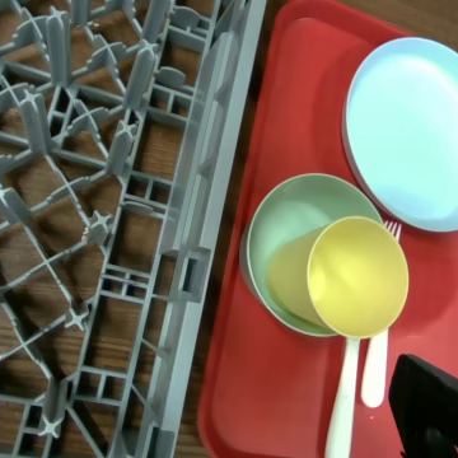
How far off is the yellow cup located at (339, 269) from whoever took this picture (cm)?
I'd say 31.2 centimetres.

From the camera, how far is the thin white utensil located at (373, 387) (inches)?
The depth is 13.6 inches.

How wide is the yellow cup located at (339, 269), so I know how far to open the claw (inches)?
Roughly 3.4 inches.

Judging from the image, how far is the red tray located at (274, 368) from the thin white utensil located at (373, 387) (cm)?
Straight line: 9.0 centimetres.

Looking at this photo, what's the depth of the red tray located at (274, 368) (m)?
I'd say 0.332 metres.

